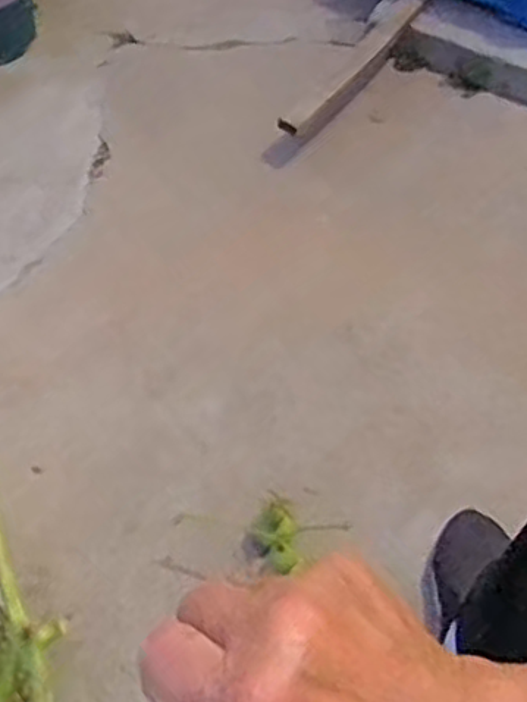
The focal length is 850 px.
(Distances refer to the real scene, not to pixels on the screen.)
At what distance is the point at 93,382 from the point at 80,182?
34.0 centimetres

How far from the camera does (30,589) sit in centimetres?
94.6

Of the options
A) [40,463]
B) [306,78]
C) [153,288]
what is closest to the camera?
[40,463]

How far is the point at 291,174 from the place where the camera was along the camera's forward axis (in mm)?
1227

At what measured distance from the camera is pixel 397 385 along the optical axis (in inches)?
41.65

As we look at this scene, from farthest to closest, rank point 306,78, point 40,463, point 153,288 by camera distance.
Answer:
1. point 306,78
2. point 153,288
3. point 40,463

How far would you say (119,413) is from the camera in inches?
41.94

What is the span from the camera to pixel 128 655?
3.052ft

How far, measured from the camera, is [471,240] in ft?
3.98

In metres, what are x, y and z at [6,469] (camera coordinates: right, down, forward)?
(-0.296, 0.131, 0.999)

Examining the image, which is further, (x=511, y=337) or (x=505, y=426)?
(x=511, y=337)

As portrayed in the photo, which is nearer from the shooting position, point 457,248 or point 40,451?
point 40,451

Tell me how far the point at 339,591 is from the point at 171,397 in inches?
30.76

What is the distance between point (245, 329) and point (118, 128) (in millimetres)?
445

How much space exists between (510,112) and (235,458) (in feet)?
2.33

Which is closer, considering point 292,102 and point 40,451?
point 40,451

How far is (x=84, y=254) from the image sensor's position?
116.8 centimetres

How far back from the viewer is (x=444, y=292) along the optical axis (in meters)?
1.17

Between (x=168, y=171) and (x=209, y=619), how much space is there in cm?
99.1

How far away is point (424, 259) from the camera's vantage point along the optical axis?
118.4 cm

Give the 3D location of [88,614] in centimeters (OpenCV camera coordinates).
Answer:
(-18.4, 26.6, 94.2)

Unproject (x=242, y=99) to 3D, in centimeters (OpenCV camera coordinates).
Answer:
(-3.2, -40.7, 133.1)

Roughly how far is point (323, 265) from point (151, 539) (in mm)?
407
